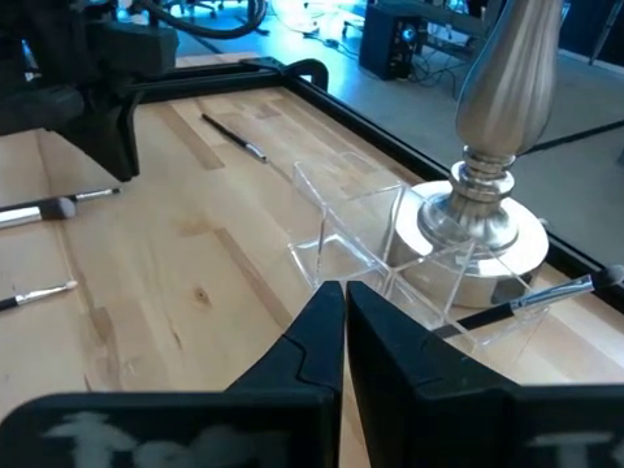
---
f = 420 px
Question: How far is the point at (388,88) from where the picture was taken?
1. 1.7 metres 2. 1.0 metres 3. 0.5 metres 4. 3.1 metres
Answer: 4. 3.1 metres

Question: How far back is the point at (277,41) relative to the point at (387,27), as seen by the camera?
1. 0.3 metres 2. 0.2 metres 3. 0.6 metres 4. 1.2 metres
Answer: 3. 0.6 metres

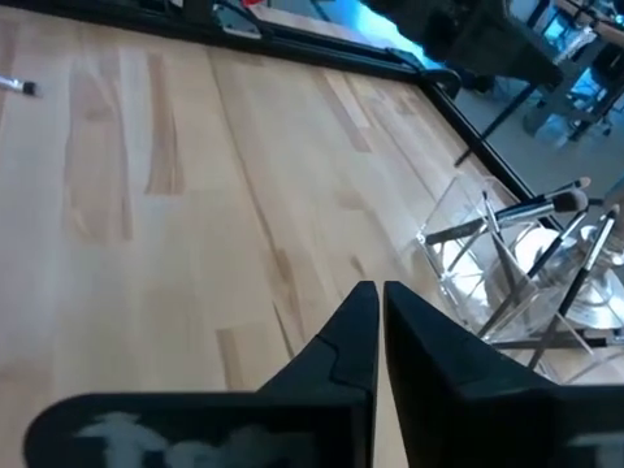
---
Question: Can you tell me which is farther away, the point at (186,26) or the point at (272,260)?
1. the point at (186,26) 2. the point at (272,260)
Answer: 1. the point at (186,26)

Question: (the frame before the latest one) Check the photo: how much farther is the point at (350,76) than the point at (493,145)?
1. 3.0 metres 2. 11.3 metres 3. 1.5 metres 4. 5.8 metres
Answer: 1. 3.0 metres

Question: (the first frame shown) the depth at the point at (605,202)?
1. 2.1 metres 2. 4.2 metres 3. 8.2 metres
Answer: 1. 2.1 metres

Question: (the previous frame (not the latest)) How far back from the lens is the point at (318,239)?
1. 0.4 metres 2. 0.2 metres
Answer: 1. 0.4 metres

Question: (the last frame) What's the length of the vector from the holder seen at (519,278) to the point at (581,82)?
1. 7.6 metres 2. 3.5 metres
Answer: 2. 3.5 metres

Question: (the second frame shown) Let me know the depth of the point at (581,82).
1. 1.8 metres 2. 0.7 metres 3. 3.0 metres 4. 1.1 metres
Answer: 3. 3.0 metres

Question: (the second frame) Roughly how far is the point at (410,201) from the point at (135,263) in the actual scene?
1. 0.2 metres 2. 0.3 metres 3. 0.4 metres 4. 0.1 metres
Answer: 2. 0.3 metres

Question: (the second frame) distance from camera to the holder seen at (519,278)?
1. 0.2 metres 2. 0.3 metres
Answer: 2. 0.3 metres

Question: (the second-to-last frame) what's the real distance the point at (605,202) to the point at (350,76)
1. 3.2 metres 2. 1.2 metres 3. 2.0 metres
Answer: 3. 2.0 metres

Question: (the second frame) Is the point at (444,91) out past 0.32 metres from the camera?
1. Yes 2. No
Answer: 1. Yes

